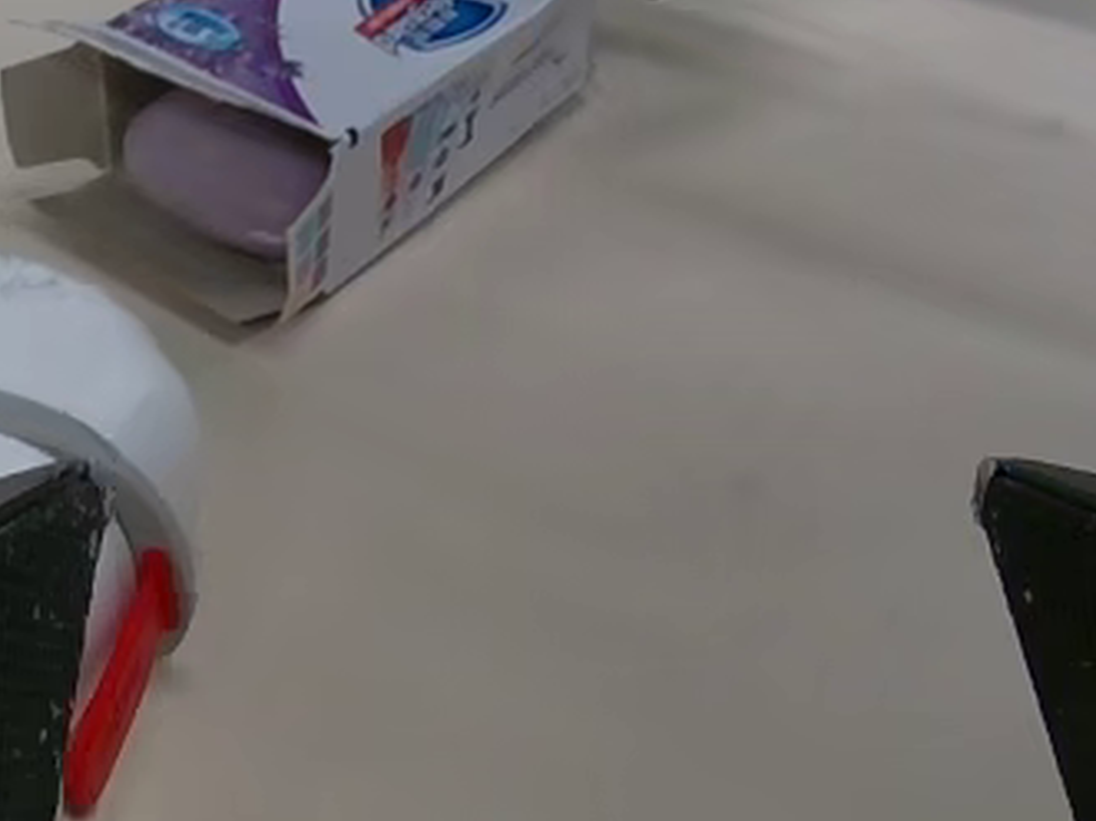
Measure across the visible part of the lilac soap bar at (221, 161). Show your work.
Real size ≈ 2.1 cm
Edges: (191, 223), (246, 114)
Size in pixels = √((246 - 191)² + (223 - 114)²) = 122 px
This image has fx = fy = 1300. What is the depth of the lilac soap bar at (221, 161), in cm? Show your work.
Depth = focal length · real size / size in pixels = 1300 · 2.1 / 122 = 22.4 cm
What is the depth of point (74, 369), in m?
0.158
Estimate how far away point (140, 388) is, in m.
0.161
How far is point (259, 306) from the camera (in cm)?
23.5
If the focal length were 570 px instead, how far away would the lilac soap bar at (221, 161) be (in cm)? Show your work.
Depth = focal length · real size / size in pixels = 570 · 2.1 / 122 = 9.8 cm
